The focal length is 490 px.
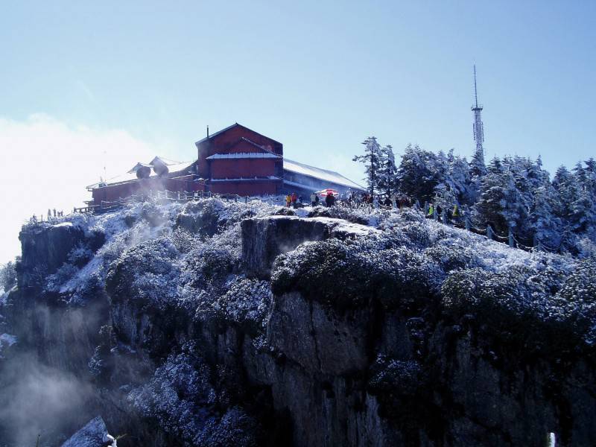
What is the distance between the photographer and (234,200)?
46.3 metres

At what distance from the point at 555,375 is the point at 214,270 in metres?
21.6

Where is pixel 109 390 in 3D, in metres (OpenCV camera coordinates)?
(-12.55, 11.16, 32.78)

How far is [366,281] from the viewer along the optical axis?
864 inches

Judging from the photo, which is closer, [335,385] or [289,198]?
[335,385]

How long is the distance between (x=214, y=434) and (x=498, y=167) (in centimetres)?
3254

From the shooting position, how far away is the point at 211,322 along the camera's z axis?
29.0 metres

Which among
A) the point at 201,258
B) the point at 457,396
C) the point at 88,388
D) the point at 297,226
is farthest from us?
the point at 88,388

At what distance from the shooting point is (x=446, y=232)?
26062 millimetres

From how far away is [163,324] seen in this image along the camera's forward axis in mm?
31672

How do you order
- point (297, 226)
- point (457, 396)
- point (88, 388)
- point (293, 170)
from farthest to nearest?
point (293, 170)
point (88, 388)
point (297, 226)
point (457, 396)

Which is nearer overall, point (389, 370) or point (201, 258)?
point (389, 370)

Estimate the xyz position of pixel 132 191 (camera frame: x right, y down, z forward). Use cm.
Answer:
(-2024, -396, 5997)

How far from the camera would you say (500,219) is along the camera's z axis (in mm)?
34000

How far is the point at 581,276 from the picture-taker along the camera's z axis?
1853 centimetres

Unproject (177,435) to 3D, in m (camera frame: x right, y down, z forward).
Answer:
(-6.34, 11.17, 25.89)

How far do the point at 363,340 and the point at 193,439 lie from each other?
10833 millimetres

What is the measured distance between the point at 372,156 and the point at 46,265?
33409 millimetres

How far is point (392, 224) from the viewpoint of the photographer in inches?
1043

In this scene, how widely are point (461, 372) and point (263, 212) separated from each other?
20.1m

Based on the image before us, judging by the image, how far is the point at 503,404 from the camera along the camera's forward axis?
17.2 metres

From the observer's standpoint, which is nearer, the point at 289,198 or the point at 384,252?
the point at 384,252

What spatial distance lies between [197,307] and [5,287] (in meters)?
45.9
